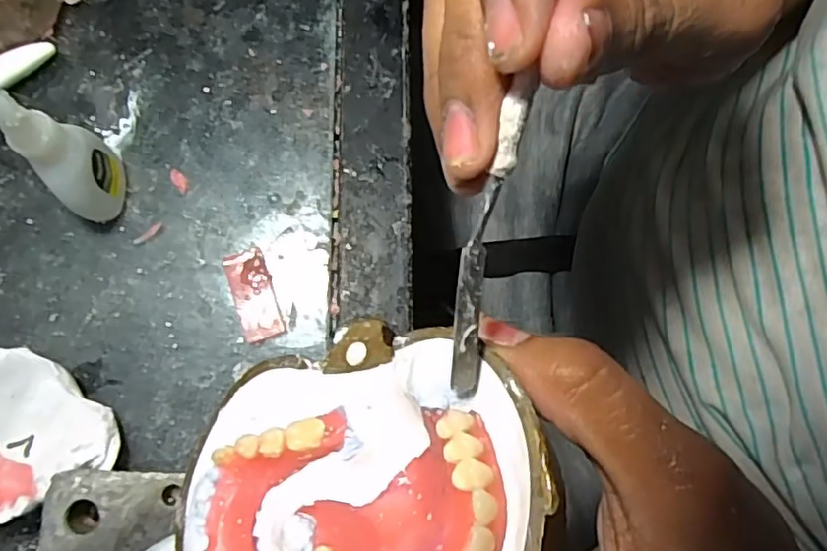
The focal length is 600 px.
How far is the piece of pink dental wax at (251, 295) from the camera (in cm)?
25.7
